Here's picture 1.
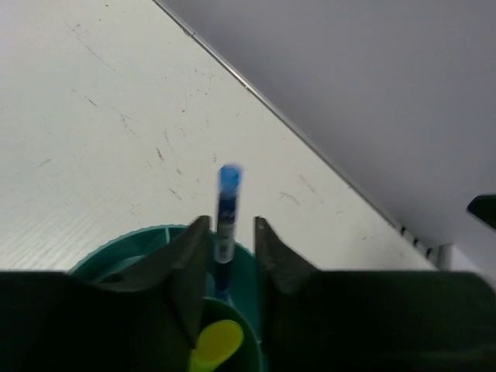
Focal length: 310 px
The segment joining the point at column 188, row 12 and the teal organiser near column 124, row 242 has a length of 15.2 in.
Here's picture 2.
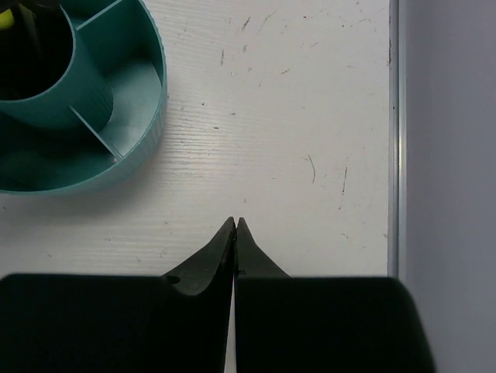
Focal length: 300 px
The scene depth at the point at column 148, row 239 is 10.6 in.
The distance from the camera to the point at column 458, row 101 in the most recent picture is 12.2 in.
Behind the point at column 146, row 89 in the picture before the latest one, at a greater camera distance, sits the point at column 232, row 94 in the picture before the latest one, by 2.3 in.
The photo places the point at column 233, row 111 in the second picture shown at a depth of 11.5 in.
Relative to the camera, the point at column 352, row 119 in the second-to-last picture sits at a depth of 16.7 in.
